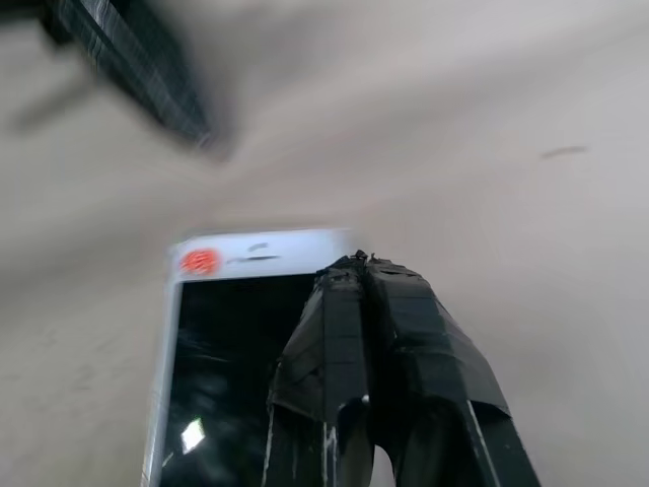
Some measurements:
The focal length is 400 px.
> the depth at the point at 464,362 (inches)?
2.4in.
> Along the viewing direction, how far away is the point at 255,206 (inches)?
5.6in.
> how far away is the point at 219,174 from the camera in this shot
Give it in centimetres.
14.8cm.
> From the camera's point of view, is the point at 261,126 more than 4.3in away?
Yep.
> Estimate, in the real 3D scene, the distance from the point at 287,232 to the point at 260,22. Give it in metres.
0.105m.
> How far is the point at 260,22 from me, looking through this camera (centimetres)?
17.9cm.
